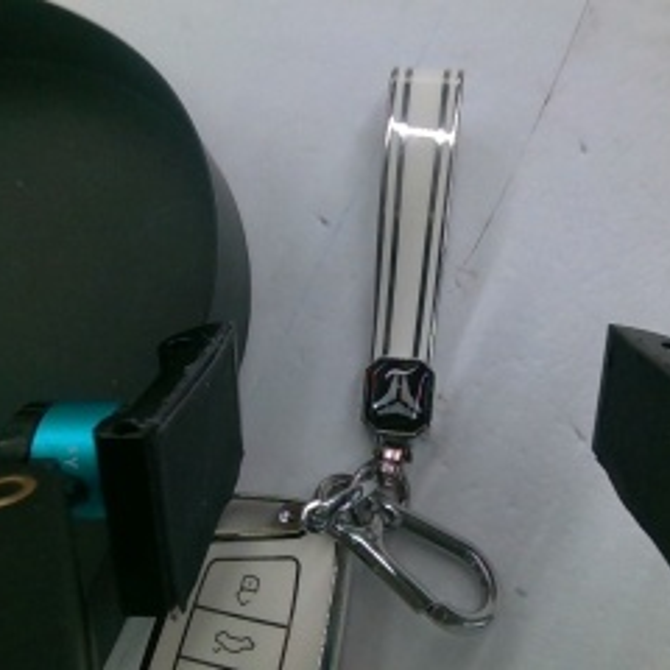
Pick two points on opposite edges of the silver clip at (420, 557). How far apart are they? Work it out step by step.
Physical span ≈ 4.8 cm
Opposite edges: (321, 484), (493, 612)
Span in pixels = √((493 − 321)² + (612 − 484)²) = 214 px
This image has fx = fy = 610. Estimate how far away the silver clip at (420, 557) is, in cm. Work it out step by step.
Depth = focal length × physical span ÷ span in pixels = 610 × 4.8 ÷ 214 = 13.7 cm
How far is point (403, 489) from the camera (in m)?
0.139
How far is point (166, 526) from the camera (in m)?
0.072
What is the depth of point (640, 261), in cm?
15.3
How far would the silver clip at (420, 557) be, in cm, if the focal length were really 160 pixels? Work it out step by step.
Depth = focal length × physical span ÷ span in pixels = 160 × 4.8 ÷ 214 = 3.6 cm
